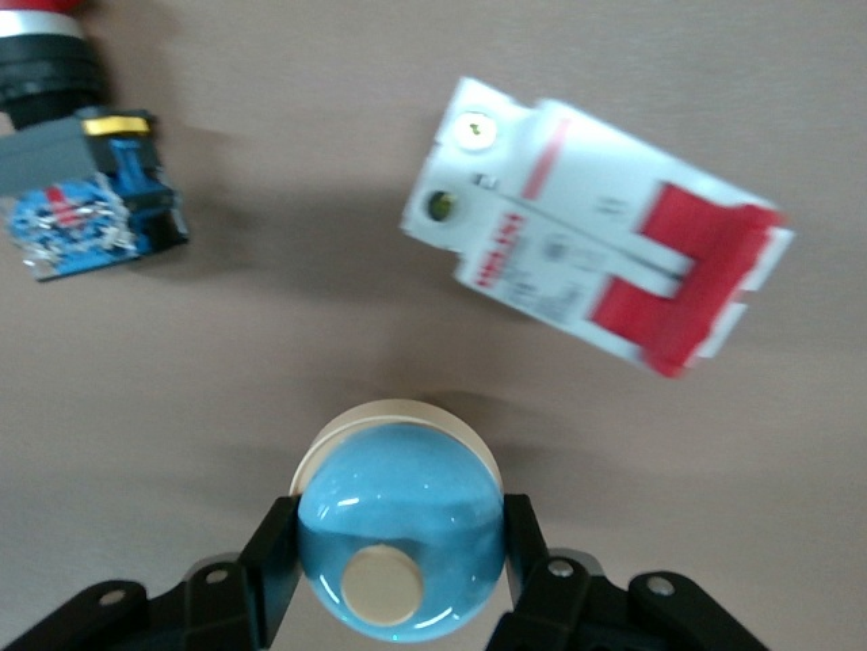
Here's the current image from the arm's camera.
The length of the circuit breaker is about 67 millimetres.
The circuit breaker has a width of 35 millimetres.
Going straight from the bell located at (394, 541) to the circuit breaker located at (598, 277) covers 78 millimetres.
